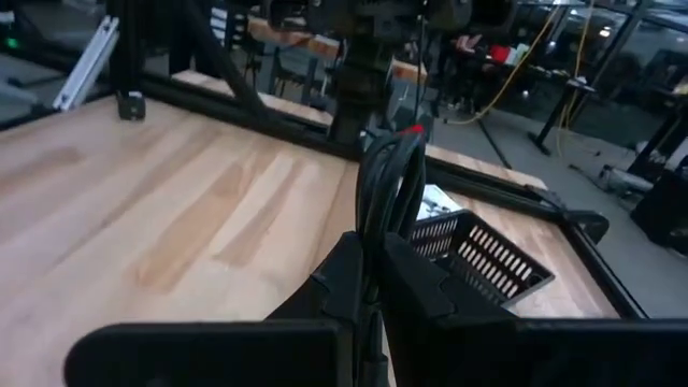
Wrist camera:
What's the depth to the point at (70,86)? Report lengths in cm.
About 46.9 cm.

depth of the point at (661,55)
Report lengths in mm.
About 3859 mm.

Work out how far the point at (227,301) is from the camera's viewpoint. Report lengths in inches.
About 10.9 in.

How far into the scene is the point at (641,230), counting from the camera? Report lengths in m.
About 2.726 m.

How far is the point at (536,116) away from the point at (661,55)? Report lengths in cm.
About 134.3 cm.

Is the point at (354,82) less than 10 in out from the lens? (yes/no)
No.

